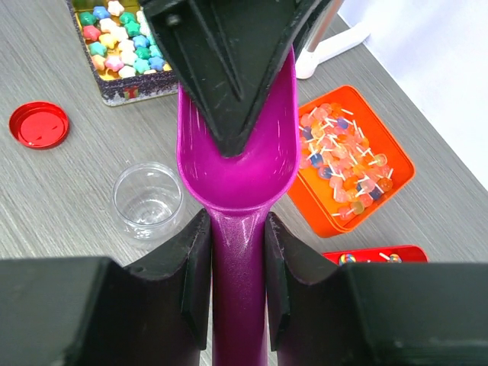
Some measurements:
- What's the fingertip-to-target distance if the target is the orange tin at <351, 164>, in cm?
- 38.5cm
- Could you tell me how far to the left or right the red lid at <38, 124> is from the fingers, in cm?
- left by 26.3cm
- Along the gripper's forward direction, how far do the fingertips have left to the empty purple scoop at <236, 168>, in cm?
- 2.4cm
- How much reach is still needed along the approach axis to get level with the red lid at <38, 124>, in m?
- 0.217m
